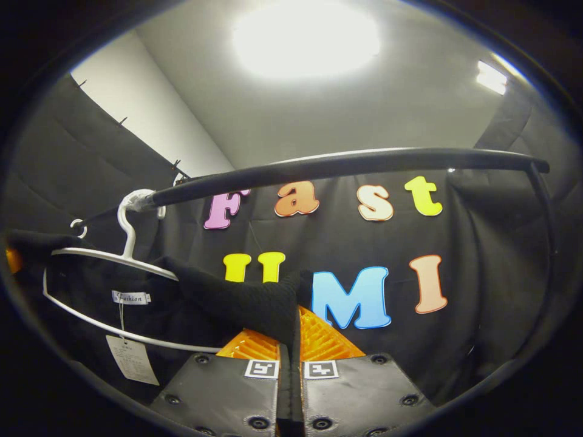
Which is farther out, the surface at (291, 138) or the surface at (356, 122)?
Answer: surface at (291, 138)
Is the surface at (277, 120) out past 3 ft from the camera?
Answer: Yes.
Any idea how far the surface at (291, 138) is from the surface at (210, 125) (feet)? Number only.
Answer: 3.3
camera to the surface at (138, 216) longer than camera to the surface at (210, 125)?
Answer: No.
What's the distance from my viewpoint to the surface at (364, 85) (feet)? Number only.
Answer: 4.4
Work out how far the surface at (289, 154) is from the camera's viewpoint. (in feet) Number only.
Answer: 7.8
